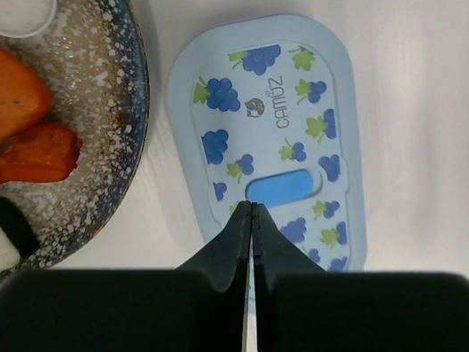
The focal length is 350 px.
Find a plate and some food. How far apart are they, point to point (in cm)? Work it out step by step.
Plate: at (89, 58), depth: about 19.9 cm
Food: at (42, 154), depth: about 18.8 cm
Gap in the image plane: about 6.0 cm
Depth gap = 19.9 - 18.8 = 1.1 cm
Total distance = sqrt(gap in the image plane^2 + depth gap^2) = sqrt(6.0^2 + 1.1^2) = 6.1 cm
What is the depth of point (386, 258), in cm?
30.0
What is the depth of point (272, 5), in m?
0.21
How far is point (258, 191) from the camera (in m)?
0.20
